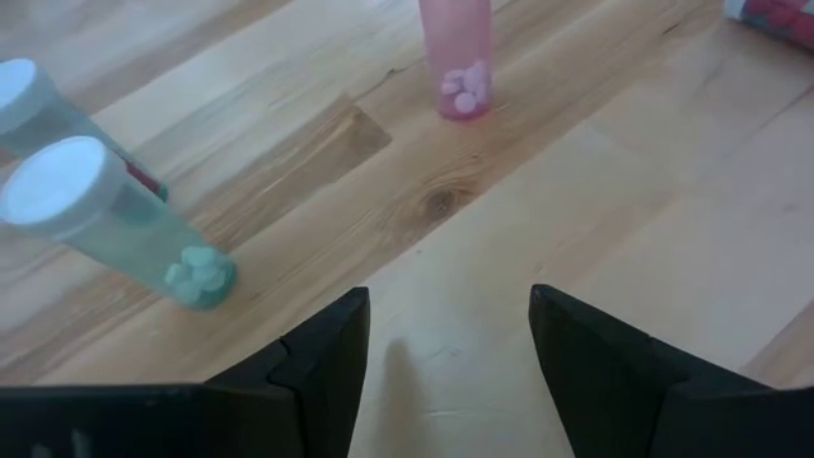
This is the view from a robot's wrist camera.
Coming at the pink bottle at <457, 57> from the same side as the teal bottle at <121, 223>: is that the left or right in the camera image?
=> Left.
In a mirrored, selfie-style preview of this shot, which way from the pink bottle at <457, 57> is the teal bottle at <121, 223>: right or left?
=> Right.
